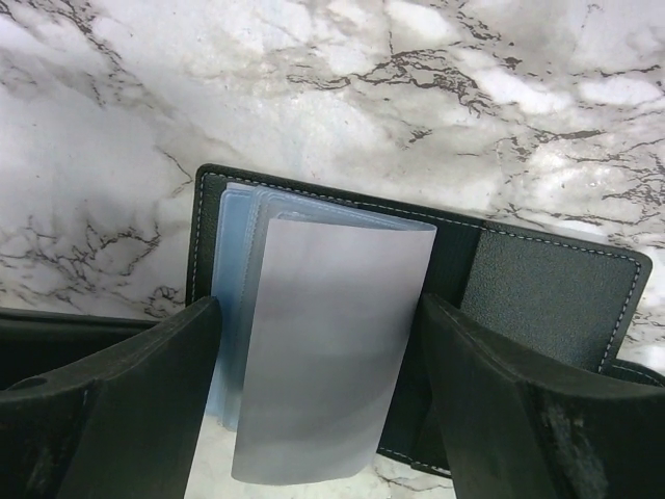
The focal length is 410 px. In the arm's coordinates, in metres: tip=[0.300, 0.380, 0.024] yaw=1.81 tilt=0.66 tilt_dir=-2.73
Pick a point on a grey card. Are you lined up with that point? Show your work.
Grey card: pixel (340, 286)
Spot straight below the gripper: (318, 305)
Offset right in the image ≈ 0.010 m
Offset up in the image ≈ 0.012 m
Image right, in the arm's axes = (cos(yaw), sin(yaw)) = (cos(1.81), sin(1.81)) = (-0.237, 0.972)
Image up, in the arm's axes = (-sin(yaw), cos(yaw)) = (-0.972, -0.237)
Move = offset right * image right + offset up * image up = 0.010 * (-0.237, 0.972) + 0.012 * (-0.972, -0.237) = (-0.014, 0.007) m
Target = tip + move = (0.300, 0.380) + (-0.014, 0.007) = (0.286, 0.387) m
Distance to move = sqrt((-0.014)^2 + 0.007^2) = 0.016 m
Lined up (within 0.02 m)? 0.016 < 0.02, so yes
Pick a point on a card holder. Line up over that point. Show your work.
Card holder: pixel (521, 281)
Spot straight below the gripper: (318, 305)
Offset right in the image ≈ 0.072 m
Offset up in the image ≈ 0.009 m
Image right, in the arm's axes = (cos(yaw), sin(yaw)) = (cos(1.81), sin(1.81)) = (-0.237, 0.972)
Image up, in the arm's axes = (-sin(yaw), cos(yaw)) = (-0.972, -0.237)
Move = offset right * image right + offset up * image up = 0.072 * (-0.237, 0.972) + 0.009 * (-0.972, -0.237) = (-0.026, 0.068) m
Target = tip + move = (0.300, 0.380) + (-0.026, 0.068) = (0.274, 0.448) m
Distance to move = sqrt((-0.026)^2 + 0.068^2) = 0.073 m
Lined up before moving (within 0.02 m)? 0.073 >= 0.02, so no
